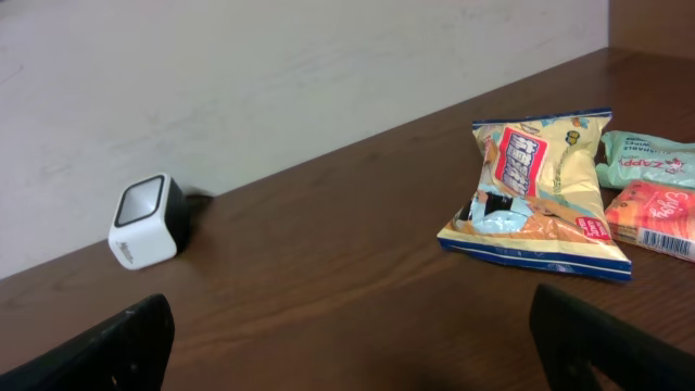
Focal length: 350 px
Question: Which is in closer range of the fingertips, the green packet or the yellow chip bag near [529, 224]? Tell me briefly.
Answer: closer: the yellow chip bag

